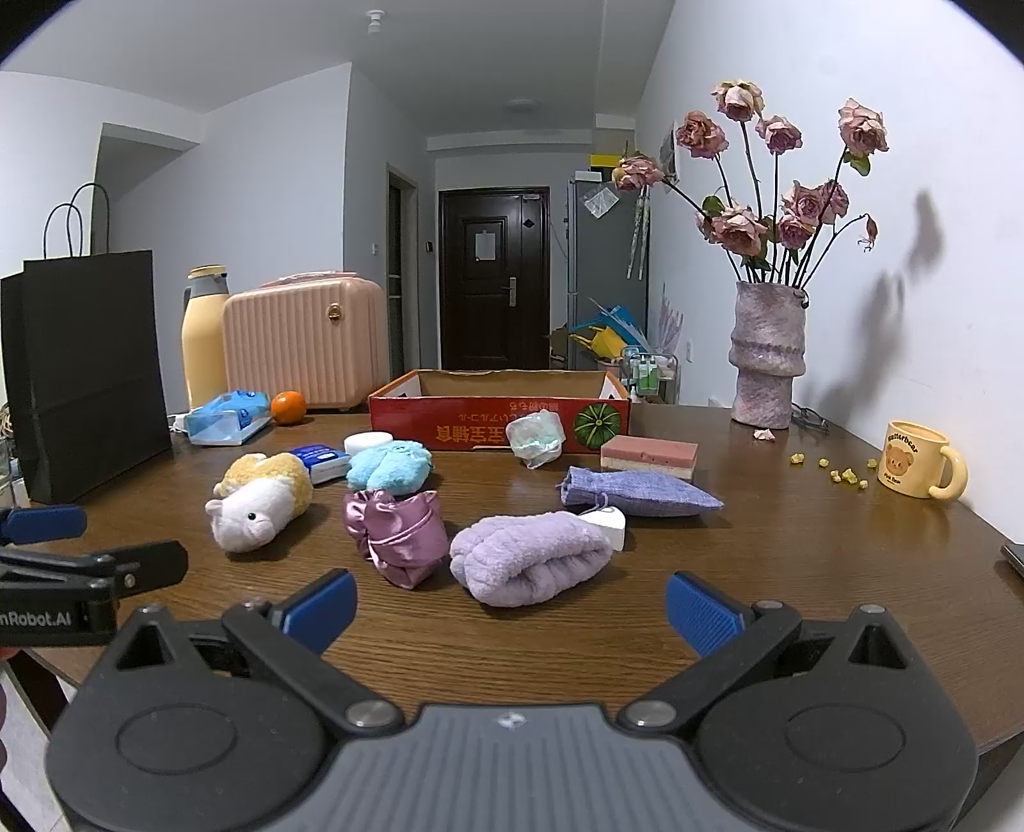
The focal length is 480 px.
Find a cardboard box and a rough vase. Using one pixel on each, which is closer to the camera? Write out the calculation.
Cardboard box: pixel (439, 408), depth ≈ 58.5 cm
Rough vase: pixel (766, 353), depth ≈ 67.3 cm
Depths: 58.5 < 67.3
Answer: cardboard box
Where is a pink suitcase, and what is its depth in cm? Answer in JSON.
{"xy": [311, 333], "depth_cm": 76.1}
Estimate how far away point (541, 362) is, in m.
5.114
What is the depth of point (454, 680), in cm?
23.8
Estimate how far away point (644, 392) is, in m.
2.214
